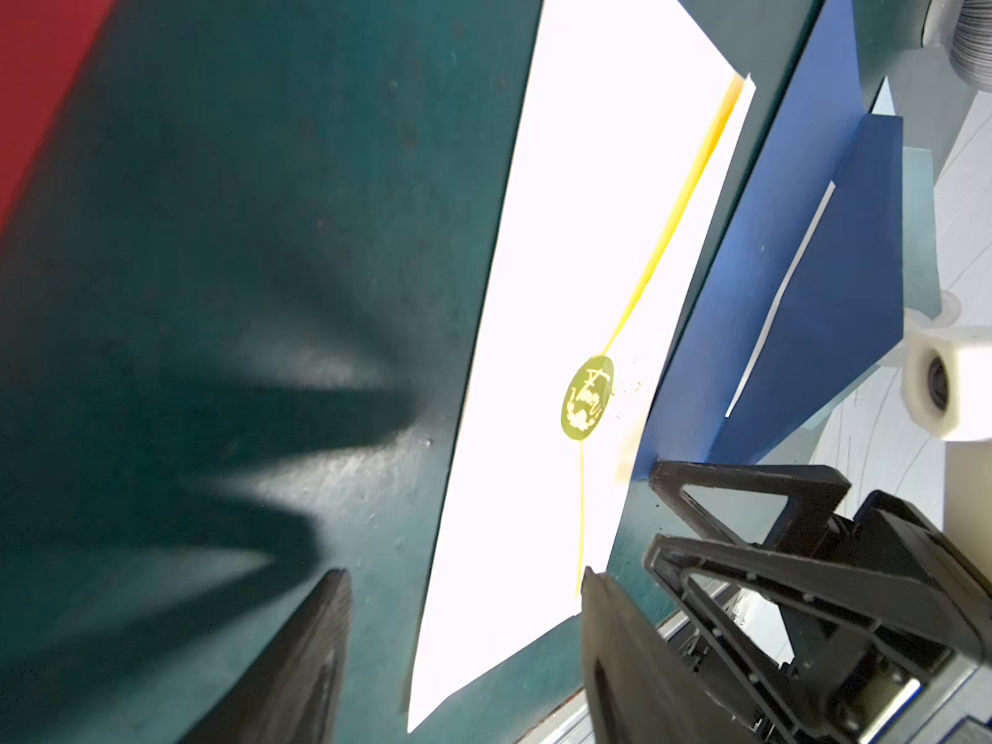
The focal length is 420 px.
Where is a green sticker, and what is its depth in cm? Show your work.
Position in the image: (585, 401)
Endpoints: (570, 438), (605, 356)
Size in the image = sqrt((605 - 570)^2 + (438 - 356)^2) = 89 px
Actual size: about 3.1 cm
Depth = focal length * actual size / size in the image = 420 * 3.1 / 89 = 14.6 cm
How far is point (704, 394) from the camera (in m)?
0.223
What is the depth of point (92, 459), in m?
0.064
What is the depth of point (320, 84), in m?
0.068
